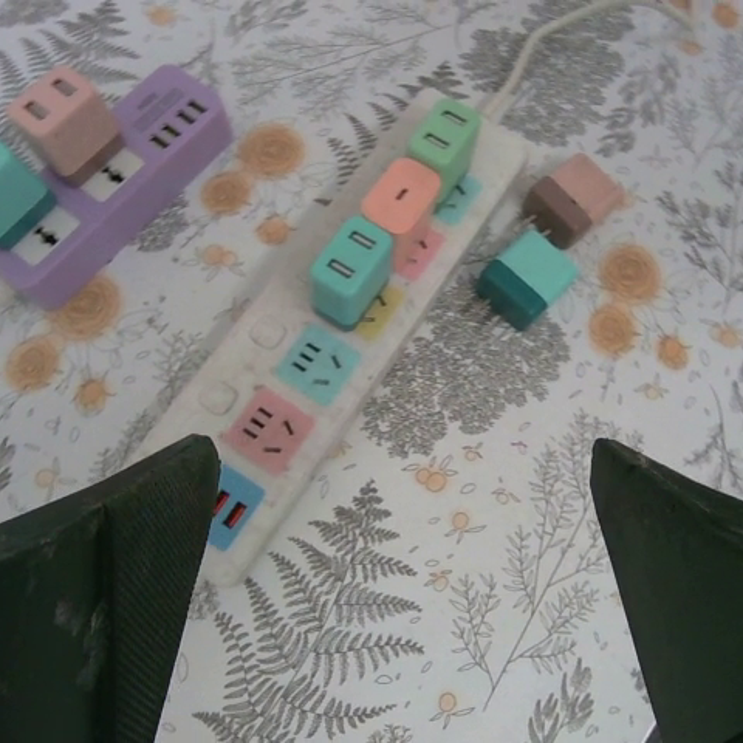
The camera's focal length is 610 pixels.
To pass between the pink socket at (x=64, y=116) and the white power strip at (x=276, y=395) without going around either, which side of the white power strip at (x=276, y=395) should the fingers skim past, right or left?
A. left B. right
=> A
If I drag the white power strip at (x=276, y=395) straight toward the pink socket at (x=64, y=116), which way does it move in the image, left or right?
A. left B. right
=> A
